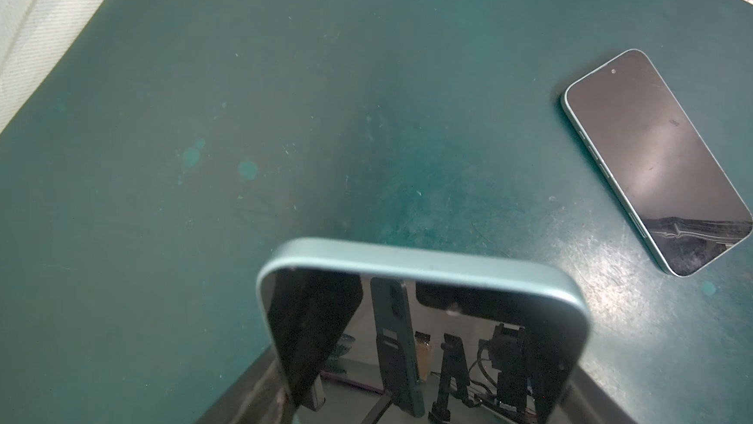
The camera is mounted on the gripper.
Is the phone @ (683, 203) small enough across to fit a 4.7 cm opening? no
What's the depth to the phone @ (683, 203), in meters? The depth is 0.206 m.
